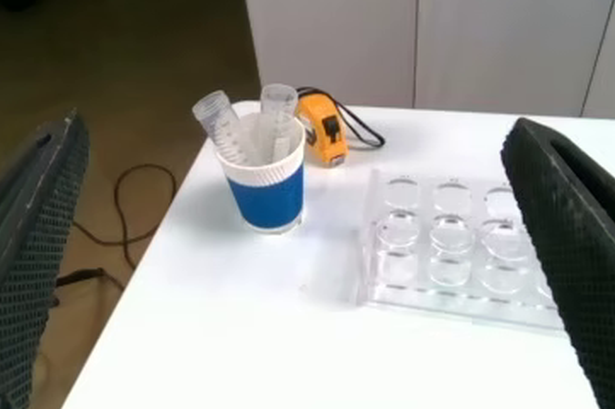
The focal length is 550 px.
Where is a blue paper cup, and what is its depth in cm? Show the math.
Pixel: (266, 186)
Edges: (236, 198), (302, 170)
Size in the image = √((302 - 236)² + (198 - 170)²) = 72 px
True size ≈ 6.1 cm
Distance from the camera = focal length · true size / size in the image = 550 · 6.1 / 72 = 46.6 cm
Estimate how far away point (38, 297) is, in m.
0.091
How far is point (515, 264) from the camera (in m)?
0.366
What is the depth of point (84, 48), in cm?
249.3
